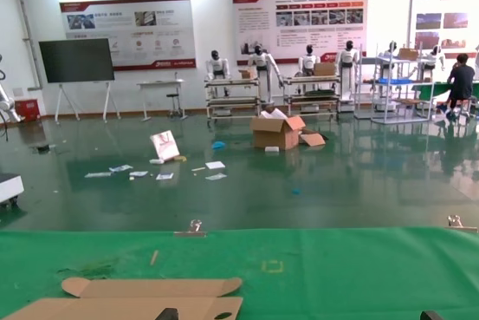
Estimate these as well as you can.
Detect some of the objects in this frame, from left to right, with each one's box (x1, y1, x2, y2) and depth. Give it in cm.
- red box: [15, 99, 41, 121]; 634.7 cm
- black television screen: [39, 38, 114, 83]; 645.7 cm
- white desk: [137, 79, 186, 121]; 705.1 cm
- white paper bag: [151, 130, 180, 161]; 402.5 cm
- metal shelf rack: [204, 78, 260, 123]; 645.4 cm
- white humanoid robot: [206, 50, 231, 116]; 695.1 cm
- white humanoid robot: [248, 45, 283, 104]; 687.6 cm
- flattened cardboard box: [250, 116, 305, 150]; 422.8 cm
- metal shelf rack: [283, 75, 340, 117]; 646.1 cm
- white humanoid robot: [296, 44, 320, 113]; 670.6 cm
- white humanoid robot: [335, 40, 359, 113]; 679.3 cm

